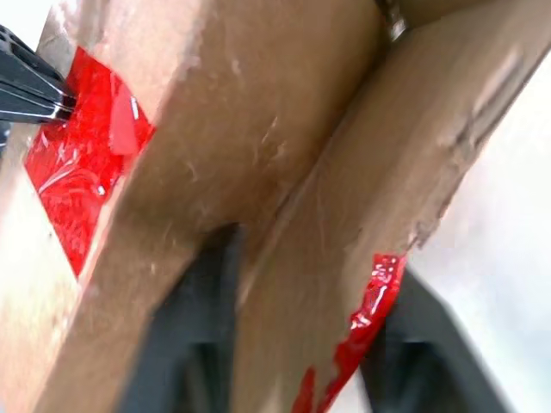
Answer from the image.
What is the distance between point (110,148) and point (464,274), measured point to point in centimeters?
12.0
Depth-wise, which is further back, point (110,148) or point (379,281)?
point (110,148)
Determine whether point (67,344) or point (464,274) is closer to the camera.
point (67,344)
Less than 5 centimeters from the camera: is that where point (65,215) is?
nope
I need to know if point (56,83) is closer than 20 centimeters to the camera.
yep
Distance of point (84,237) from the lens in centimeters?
8.2
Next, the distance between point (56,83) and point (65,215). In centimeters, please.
3.6
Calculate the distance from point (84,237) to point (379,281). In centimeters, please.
6.9
